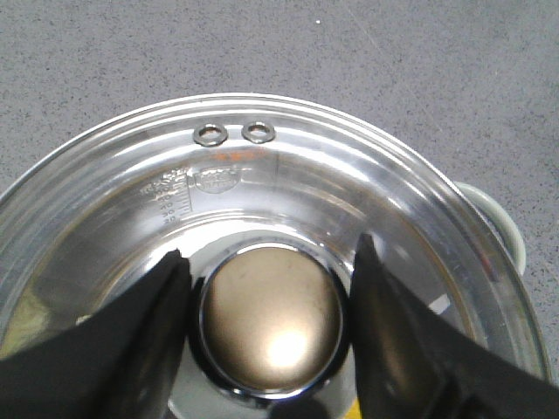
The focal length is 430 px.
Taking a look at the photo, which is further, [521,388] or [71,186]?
[71,186]

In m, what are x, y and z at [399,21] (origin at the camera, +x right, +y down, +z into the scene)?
(0.140, -0.199, 0.507)

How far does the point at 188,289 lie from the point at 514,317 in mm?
122

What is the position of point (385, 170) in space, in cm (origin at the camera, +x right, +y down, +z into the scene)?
(4.3, -0.8, 17.5)

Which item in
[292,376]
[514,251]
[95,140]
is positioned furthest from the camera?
[514,251]

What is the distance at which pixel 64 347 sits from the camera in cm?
7.1

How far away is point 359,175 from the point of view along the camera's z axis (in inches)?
6.94

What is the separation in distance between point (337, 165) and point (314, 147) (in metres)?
0.012

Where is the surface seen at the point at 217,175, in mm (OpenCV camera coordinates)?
(-26, -6, 178)

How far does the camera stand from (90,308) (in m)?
0.176

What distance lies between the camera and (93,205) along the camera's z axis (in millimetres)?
166

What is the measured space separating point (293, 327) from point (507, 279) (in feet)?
0.322

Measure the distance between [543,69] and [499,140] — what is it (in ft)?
0.443

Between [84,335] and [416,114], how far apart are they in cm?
41.0

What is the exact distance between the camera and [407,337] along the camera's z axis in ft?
0.274

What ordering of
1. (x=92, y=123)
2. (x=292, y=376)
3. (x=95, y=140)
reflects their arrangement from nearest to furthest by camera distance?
(x=292, y=376) < (x=95, y=140) < (x=92, y=123)

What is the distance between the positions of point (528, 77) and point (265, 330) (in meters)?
0.495

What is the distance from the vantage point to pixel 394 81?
454 millimetres

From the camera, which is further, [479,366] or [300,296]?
[300,296]

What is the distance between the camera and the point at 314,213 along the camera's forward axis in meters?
0.186

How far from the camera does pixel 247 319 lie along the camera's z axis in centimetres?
10.8

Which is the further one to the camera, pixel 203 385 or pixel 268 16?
pixel 268 16

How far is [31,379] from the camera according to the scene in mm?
62
